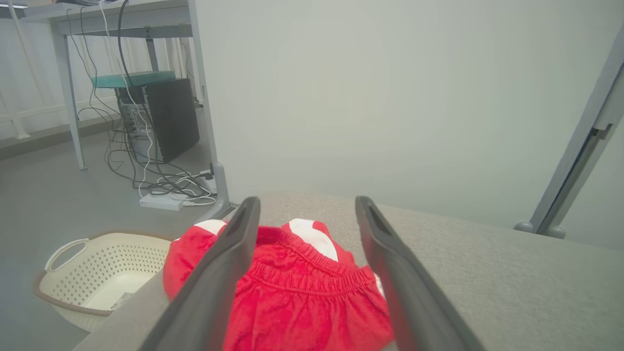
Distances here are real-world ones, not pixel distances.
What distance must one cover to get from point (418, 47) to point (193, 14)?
612 mm

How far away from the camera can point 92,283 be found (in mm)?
631

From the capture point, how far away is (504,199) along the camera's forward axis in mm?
584

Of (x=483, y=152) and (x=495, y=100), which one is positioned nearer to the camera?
(x=495, y=100)

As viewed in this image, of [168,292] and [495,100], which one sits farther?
[495,100]

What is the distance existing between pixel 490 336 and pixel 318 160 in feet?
1.906

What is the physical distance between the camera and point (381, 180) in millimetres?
678

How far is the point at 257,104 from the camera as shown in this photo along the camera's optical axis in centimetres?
71.4

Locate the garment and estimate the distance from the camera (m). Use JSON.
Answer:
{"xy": [302, 292], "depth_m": 0.198}

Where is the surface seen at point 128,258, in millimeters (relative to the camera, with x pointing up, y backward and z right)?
(-209, -692, -537)

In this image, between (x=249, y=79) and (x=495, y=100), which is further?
(x=249, y=79)

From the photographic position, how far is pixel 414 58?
1.732ft

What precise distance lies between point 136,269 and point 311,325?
2.453 feet

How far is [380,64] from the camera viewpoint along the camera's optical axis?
0.556m

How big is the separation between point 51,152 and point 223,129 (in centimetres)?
174.7

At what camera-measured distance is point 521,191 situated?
0.562m

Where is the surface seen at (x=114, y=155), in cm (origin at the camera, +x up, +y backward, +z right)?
(21.1, -157.3, -131.8)

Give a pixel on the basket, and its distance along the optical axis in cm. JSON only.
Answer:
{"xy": [97, 268], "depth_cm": 64.8}

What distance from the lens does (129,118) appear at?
51.85 inches
